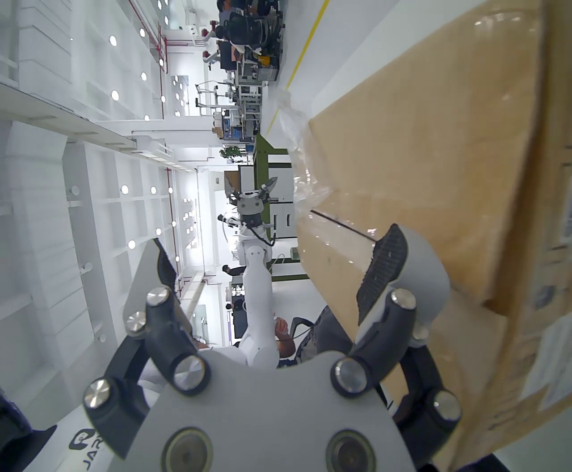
Operator: The spot at <135, 87> or the box at <424, 133>: which one is nearer the camera?
Robot: box at <424, 133>
Operator: Which of the spot at <338, 302> and the spot at <257, 26> is at the front, depth-wise?
Robot: spot at <338, 302>
Operator: What depth would a depth sensor at the camera report for the spot at <72, 196> in m? No need to be exact. Just the number.
Robot: 4.0
